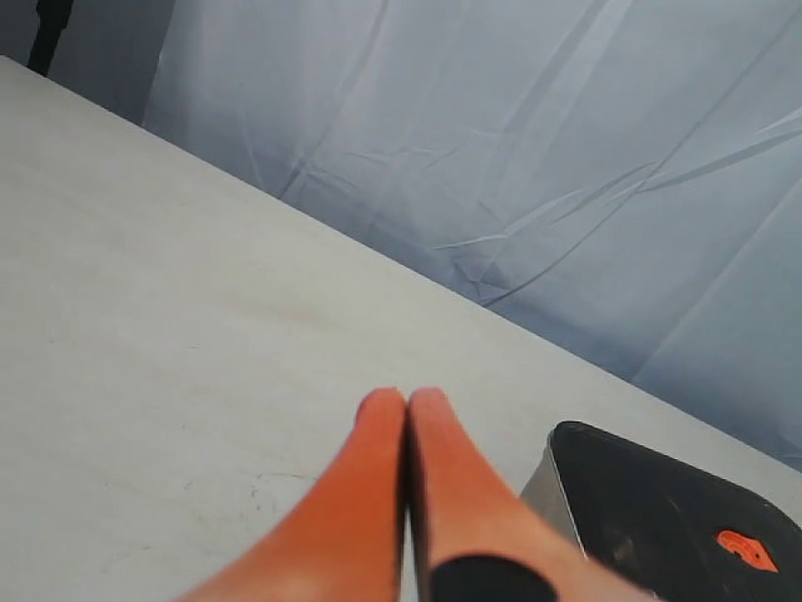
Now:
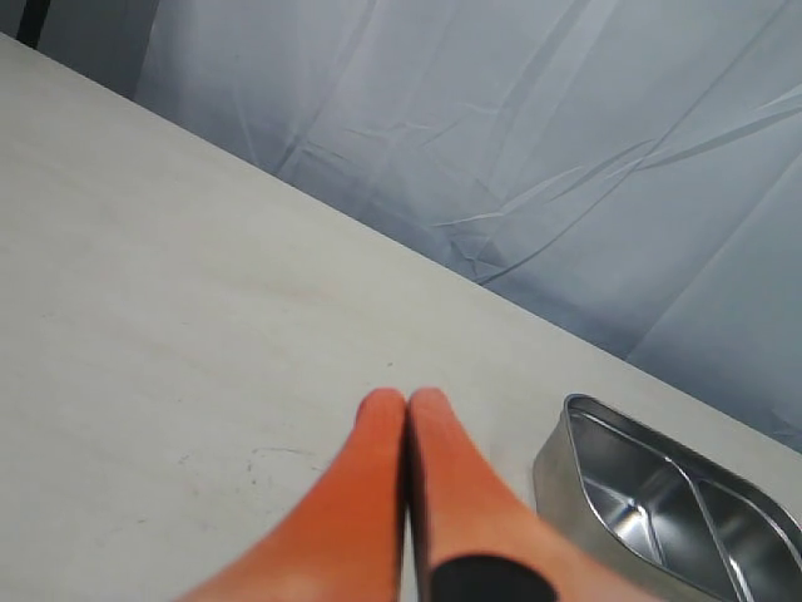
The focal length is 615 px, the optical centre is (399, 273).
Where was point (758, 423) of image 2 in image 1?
[765, 445]
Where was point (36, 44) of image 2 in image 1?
[47, 72]
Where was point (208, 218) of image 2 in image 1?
[214, 242]
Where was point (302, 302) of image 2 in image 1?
[306, 325]
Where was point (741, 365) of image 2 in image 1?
[746, 387]
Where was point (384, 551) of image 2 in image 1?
on the gripper
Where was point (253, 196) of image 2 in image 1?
[258, 219]
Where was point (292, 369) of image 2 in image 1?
[296, 393]
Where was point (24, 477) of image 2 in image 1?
[29, 503]
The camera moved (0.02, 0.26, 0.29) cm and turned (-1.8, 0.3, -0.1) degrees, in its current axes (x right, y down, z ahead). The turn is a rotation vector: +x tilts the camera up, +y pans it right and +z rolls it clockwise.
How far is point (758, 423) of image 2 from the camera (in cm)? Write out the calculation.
In image 1: (765, 445)
Lens distortion: small
Corrected for the turn = (765, 445) rotated by (1.8, -0.3, 0.1) degrees = (757, 424)
Shift in x = 757 - 758 = -1 px, too small to triangulate
Depth ≈ 83.2 cm
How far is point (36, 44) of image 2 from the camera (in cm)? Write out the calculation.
In image 1: (47, 72)
Lens distortion: small
Corrected for the turn = (47, 72) rotated by (1.8, -0.3, 0.1) degrees = (39, 49)
Shift in y = 49 - 44 = 5 px, too small to triangulate
Depth ≈ 67.8 cm
